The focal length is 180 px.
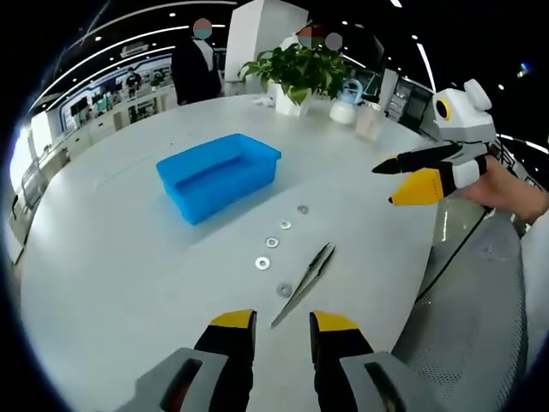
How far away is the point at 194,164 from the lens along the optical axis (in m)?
0.274

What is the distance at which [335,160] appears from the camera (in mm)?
390

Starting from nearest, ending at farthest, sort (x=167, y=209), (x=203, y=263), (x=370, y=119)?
1. (x=203, y=263)
2. (x=167, y=209)
3. (x=370, y=119)

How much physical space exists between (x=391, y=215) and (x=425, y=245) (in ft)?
0.280

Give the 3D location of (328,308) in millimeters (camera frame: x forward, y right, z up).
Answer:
(170, 47, -93)

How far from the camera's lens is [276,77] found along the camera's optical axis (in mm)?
450

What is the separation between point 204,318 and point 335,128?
26.11 inches

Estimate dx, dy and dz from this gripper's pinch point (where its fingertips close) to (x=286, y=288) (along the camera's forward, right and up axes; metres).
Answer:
(0.066, 0.000, -0.014)

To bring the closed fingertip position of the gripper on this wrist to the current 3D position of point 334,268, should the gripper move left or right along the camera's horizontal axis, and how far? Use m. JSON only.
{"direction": "right", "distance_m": 0.058}

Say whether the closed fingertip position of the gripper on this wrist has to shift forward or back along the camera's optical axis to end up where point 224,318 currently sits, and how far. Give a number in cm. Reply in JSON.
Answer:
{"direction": "back", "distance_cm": 2.8}

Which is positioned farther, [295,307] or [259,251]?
[259,251]

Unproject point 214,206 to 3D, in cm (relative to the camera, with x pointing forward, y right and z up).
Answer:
(22.8, -9.1, 1.8)

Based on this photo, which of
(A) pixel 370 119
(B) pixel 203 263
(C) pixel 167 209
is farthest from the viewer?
(A) pixel 370 119

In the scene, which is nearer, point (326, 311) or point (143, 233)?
point (326, 311)

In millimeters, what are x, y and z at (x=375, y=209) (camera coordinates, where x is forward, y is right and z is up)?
(289, 162, 20)

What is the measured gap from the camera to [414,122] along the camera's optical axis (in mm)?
3576

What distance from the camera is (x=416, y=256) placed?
0.227 m

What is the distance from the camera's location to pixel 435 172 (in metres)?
0.103

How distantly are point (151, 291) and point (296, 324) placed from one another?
164mm

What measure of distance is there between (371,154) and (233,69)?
3.143 meters

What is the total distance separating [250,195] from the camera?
0.274m

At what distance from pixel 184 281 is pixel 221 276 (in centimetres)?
4.4

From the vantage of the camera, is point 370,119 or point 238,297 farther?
point 370,119

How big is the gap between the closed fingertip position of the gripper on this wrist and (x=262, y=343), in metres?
0.066

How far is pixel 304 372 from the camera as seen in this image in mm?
122

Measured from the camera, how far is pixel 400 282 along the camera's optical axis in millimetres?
195

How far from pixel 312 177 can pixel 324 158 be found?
9.5 centimetres
